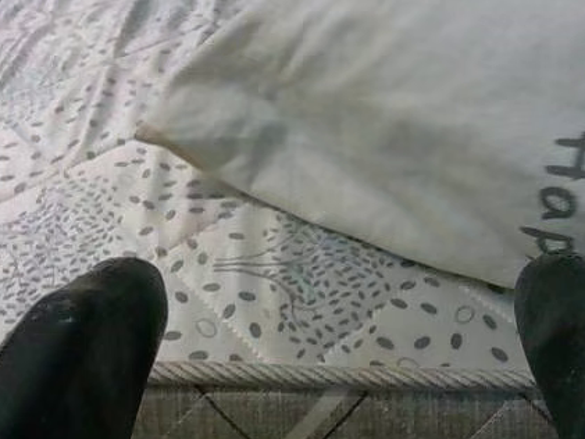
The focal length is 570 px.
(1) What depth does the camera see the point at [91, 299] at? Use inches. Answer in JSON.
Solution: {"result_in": 3.0}
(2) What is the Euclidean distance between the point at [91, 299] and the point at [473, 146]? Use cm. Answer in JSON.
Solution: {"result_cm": 18.8}
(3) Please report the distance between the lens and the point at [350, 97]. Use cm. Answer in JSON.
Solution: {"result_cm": 26.9}
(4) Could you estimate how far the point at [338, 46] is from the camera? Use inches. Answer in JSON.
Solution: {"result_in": 10.5}
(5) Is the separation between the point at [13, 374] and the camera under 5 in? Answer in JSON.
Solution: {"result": true}
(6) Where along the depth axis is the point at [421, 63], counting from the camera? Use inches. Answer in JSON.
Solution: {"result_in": 9.5}
